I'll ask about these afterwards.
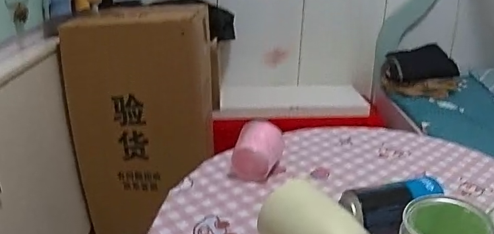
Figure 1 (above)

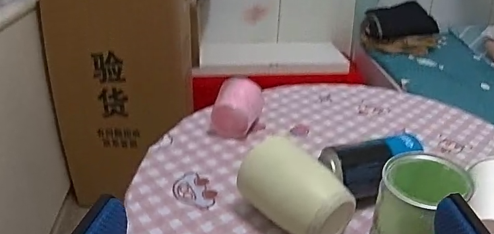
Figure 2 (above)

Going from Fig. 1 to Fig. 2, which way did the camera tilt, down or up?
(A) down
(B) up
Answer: (A) down
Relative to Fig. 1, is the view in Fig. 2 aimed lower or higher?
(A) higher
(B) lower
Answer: (B) lower
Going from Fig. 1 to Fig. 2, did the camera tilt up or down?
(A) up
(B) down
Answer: (B) down
